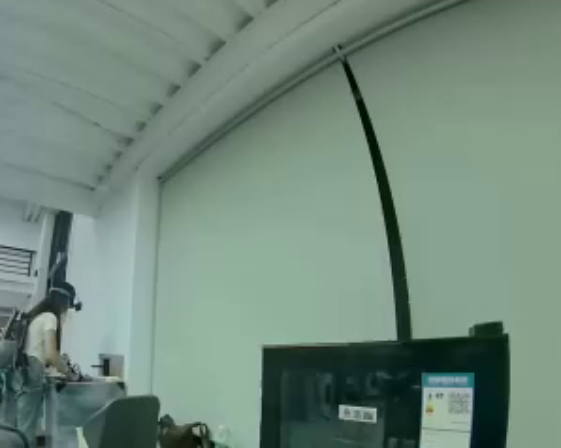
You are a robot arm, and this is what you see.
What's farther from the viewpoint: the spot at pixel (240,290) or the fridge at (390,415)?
The spot at pixel (240,290).
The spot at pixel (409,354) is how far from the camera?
0.36 metres.
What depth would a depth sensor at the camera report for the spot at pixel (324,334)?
1.18 metres.
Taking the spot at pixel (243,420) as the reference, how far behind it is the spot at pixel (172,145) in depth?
0.99 metres.
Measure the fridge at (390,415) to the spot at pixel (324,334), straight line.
0.87 metres.
